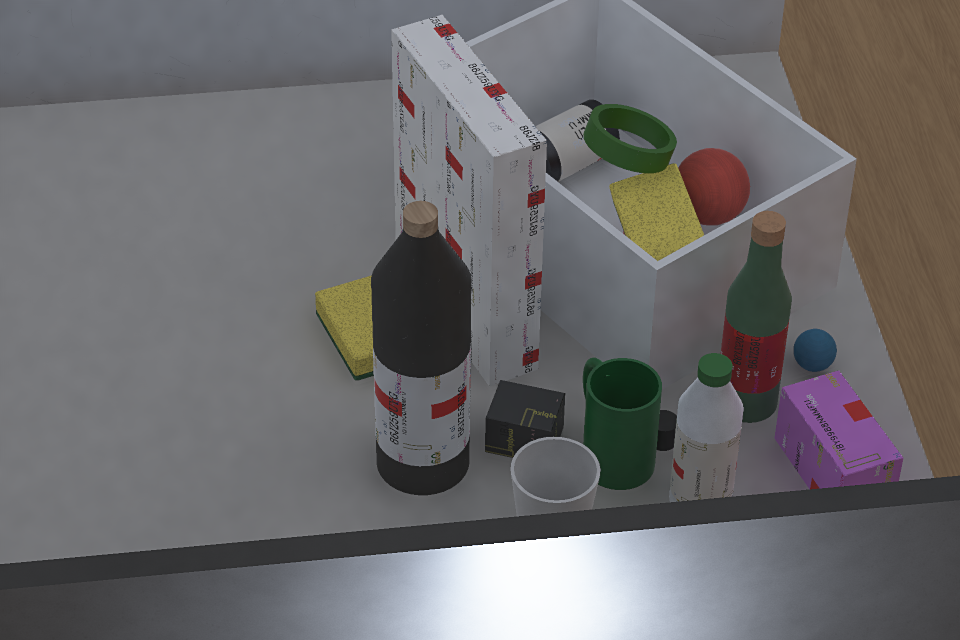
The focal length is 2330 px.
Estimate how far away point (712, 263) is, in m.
2.204
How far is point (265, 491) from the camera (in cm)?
217.4
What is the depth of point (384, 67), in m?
2.653
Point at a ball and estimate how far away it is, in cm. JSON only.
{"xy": [815, 350], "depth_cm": 226.6}
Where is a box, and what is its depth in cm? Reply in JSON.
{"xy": [522, 417], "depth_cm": 218.0}
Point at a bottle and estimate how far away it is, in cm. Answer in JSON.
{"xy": [707, 434], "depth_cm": 207.3}
